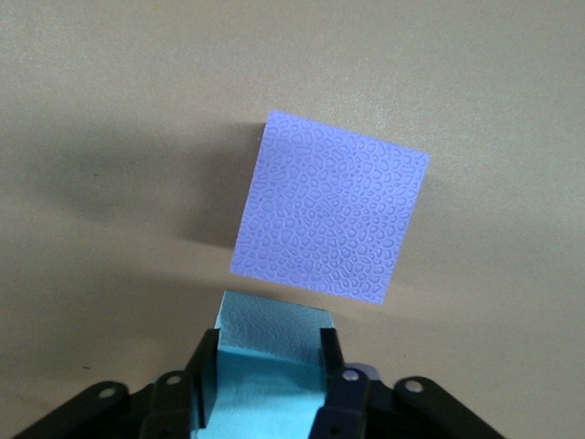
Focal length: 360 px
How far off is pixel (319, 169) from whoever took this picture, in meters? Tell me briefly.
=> The camera is 0.118 m from pixel (319, 169).
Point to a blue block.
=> (266, 361)
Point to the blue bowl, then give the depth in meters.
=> I don't see a blue bowl.
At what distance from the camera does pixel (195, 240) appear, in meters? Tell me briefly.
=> Maybe 0.179 m.
